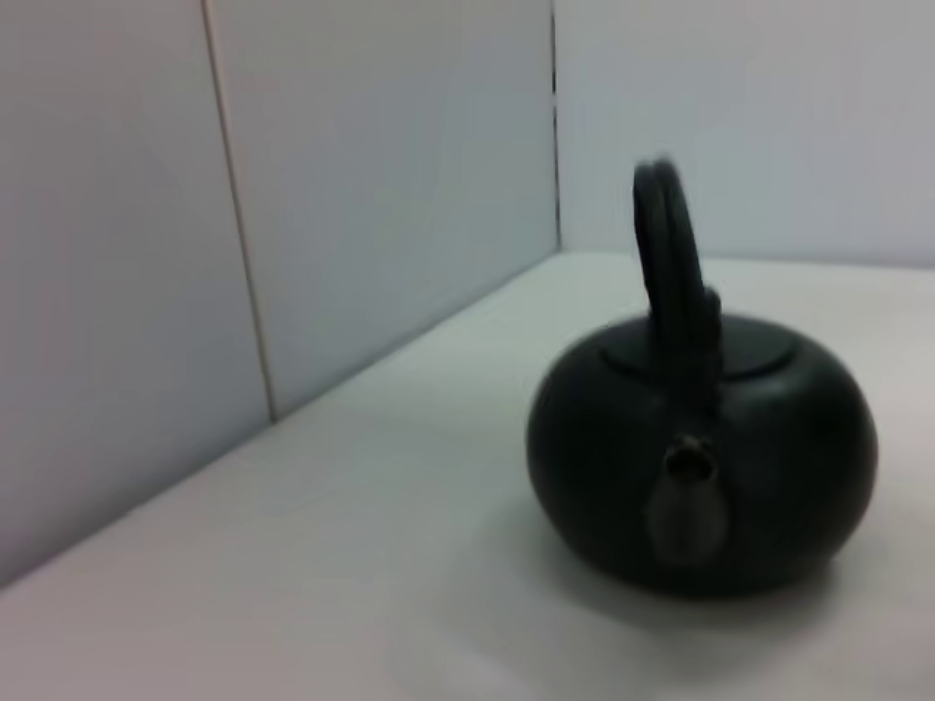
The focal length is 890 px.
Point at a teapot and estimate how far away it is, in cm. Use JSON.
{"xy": [693, 390], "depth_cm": 31.0}
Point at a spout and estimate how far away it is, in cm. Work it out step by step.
Position in the image: (687, 510)
Edges: (649, 502), (725, 502)
Apparent span = 725 - 649 = 76 px
True span ≈ 2.4 cm
Depth = focal length * true span / apparent span = 890 * 2.4 / 76 = 28.1 cm
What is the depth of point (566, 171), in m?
0.817
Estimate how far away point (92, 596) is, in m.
0.376
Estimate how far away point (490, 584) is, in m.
0.358
